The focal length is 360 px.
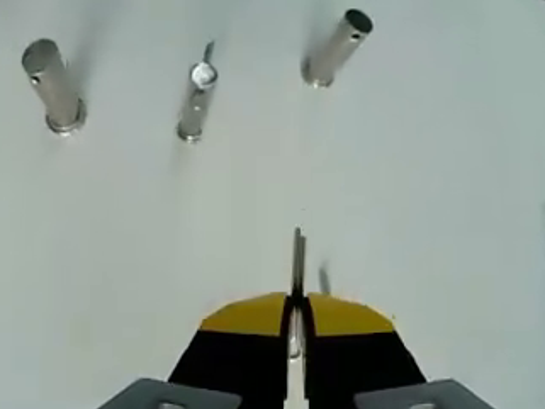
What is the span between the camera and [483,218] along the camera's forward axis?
0.891ft

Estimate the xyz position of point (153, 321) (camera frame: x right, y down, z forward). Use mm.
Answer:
(-64, 66, 182)

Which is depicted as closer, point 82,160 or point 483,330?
point 82,160

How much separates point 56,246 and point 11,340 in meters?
0.065

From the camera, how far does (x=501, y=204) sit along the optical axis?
0.283 meters

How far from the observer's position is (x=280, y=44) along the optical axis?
24.7 centimetres

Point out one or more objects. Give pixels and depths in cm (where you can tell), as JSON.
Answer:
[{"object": "thin metal cotter pin", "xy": [297, 252]}, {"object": "white table", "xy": [138, 265], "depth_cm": 18.6}]

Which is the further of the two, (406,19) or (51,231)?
(406,19)

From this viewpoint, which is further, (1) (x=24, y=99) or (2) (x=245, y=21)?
(2) (x=245, y=21)

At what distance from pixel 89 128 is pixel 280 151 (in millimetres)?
121

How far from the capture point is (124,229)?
188 mm

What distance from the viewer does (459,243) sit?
0.257 metres

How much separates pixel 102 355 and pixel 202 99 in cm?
14.7

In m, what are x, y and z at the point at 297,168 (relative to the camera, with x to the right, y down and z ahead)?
(0.016, -0.023, 0.228)

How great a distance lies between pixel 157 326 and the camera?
0.599 feet

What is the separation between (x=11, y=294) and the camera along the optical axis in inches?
6.24

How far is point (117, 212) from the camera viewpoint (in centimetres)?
18.9

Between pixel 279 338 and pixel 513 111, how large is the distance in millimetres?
379
